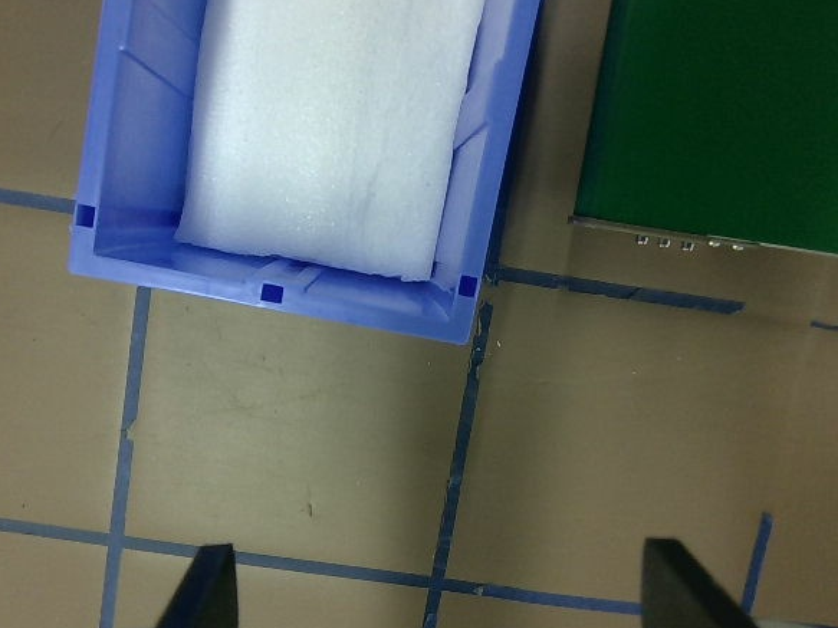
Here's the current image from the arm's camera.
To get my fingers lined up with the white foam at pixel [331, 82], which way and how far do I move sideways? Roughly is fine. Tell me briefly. Maybe 46 millimetres left.
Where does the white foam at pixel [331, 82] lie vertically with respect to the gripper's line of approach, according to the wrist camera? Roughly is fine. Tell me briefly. It's 175 millimetres up.
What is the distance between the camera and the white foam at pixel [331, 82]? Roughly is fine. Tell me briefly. Close to 419 millimetres.
